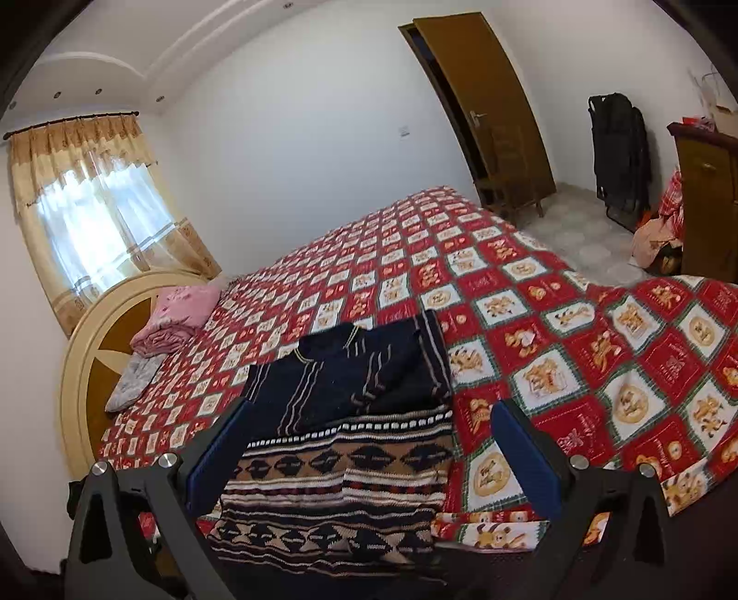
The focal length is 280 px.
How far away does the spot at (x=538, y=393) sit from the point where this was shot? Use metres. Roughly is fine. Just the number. 0.29
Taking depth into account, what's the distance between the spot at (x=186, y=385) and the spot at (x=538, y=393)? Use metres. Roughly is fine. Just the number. 1.03
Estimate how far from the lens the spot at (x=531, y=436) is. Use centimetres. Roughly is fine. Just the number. 8
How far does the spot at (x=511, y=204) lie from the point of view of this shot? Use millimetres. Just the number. 2032
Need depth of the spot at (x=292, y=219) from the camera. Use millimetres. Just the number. 2378
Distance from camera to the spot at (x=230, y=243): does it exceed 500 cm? Nope.
